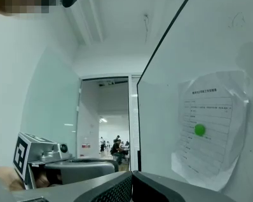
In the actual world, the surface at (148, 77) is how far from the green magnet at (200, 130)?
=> Estimated: 44.7 centimetres.
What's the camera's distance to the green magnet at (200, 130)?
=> Roughly 19.0 centimetres.
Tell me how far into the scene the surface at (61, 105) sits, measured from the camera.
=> 116.7 centimetres.
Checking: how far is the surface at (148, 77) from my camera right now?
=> Roughly 57.9 centimetres.
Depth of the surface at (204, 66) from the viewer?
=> I'd estimate 20.1 centimetres.
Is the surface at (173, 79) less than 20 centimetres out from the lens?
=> no
